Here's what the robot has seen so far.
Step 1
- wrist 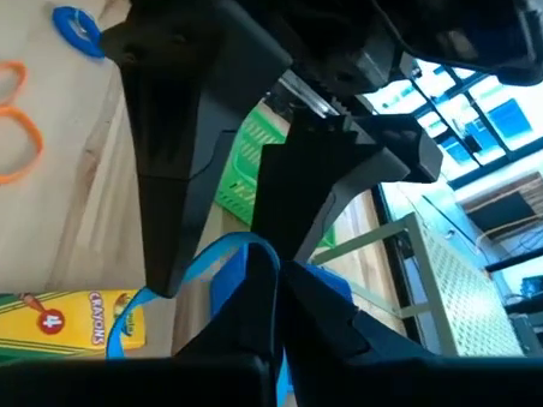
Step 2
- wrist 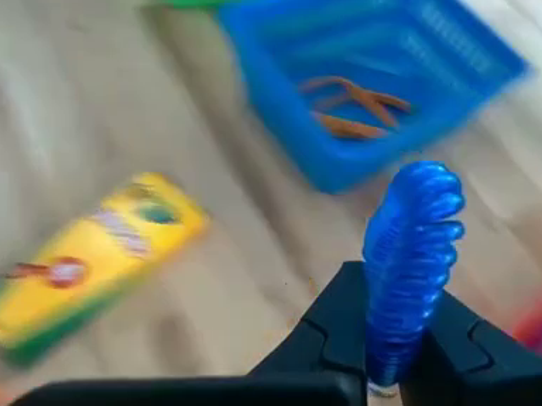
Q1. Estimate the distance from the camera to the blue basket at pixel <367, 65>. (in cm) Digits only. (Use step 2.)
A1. 31.4

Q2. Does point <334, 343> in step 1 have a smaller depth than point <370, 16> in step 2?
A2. Yes

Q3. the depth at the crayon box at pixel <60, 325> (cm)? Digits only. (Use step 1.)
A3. 21.8

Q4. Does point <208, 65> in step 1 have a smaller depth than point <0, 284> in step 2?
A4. Yes

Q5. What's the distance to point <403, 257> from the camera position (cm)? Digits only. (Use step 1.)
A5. 67.9

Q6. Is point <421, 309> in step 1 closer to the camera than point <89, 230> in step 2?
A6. No

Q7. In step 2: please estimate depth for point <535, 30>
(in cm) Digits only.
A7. 37.7

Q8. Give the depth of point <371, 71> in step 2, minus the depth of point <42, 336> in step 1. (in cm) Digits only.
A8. 10.3

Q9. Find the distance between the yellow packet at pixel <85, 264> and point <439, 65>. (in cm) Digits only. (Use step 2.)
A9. 25.0

